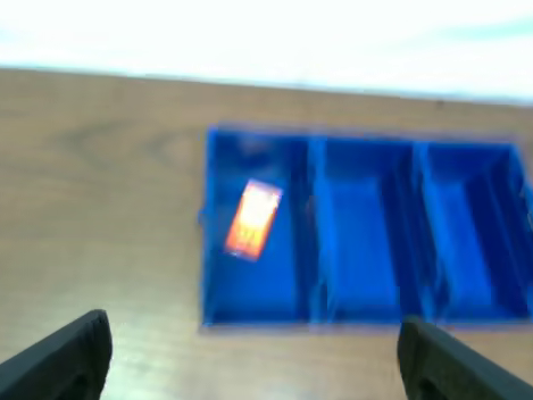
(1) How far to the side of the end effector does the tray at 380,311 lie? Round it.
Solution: 4 in right
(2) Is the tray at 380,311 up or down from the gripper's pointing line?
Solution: down
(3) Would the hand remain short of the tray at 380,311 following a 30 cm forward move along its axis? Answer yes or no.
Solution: no
